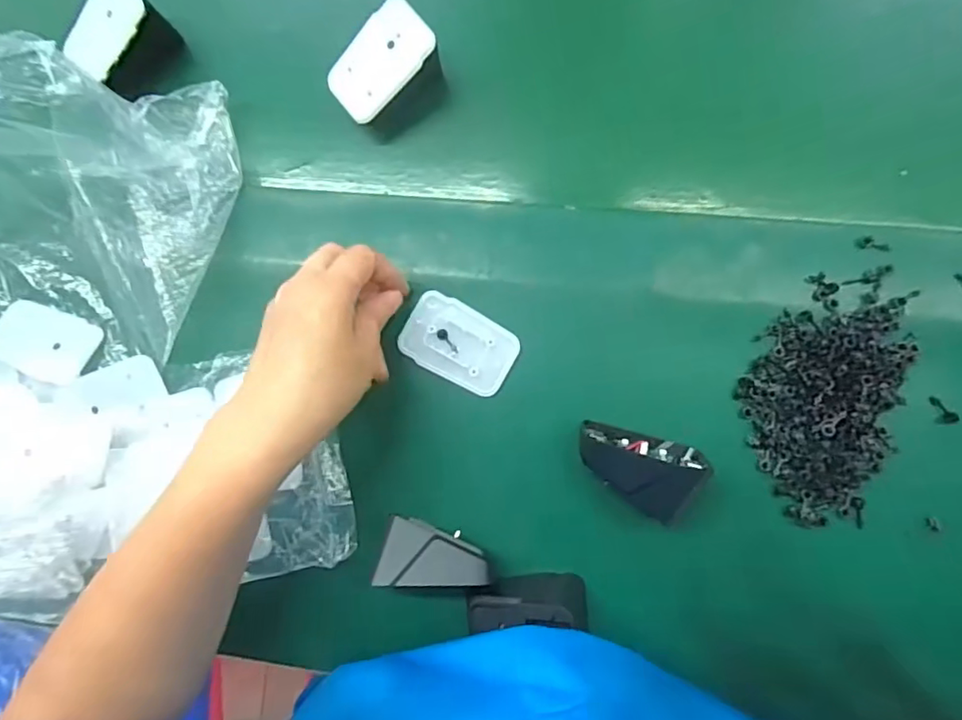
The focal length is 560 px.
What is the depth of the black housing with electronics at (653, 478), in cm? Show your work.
Edge pixels: (583, 420), (689, 502)
Physical span ≈ 7.5 cm
Apparent span = sqrt((689 - 583)^2 + (502 - 420)^2) = 134 px
Depth = focal length * physical span / apparent span = 560 * 7.5 / 134 = 31.3 cm
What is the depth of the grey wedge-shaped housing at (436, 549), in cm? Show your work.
Edge pixels: (372, 579), (490, 578)
Physical span ≈ 6.7 cm
Apparent span = sqrt((490 - 372)^2 + (579 - 578)^2) = 118 px
Depth = focal length * physical span / apparent span = 560 * 6.7 / 118 = 31.8 cm
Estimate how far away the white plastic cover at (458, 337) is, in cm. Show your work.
Edge pixels: (408, 317), (509, 373)
Physical span ≈ 7.0 cm
Apparent span = sqrt((509 - 408)^2 + (373 - 317)^2) = 115 px
Depth = focal length * physical span / apparent span = 560 * 7.0 / 115 = 34.1 cm
